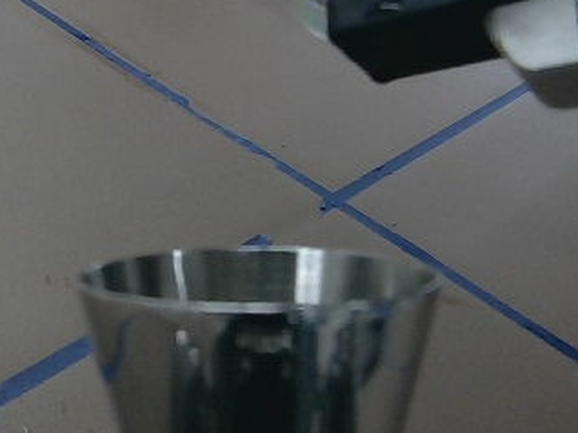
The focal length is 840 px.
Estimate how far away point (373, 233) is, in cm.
51.3
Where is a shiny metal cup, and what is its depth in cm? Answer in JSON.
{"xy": [259, 368], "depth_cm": 9.6}
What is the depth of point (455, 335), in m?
0.448
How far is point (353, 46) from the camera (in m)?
0.137
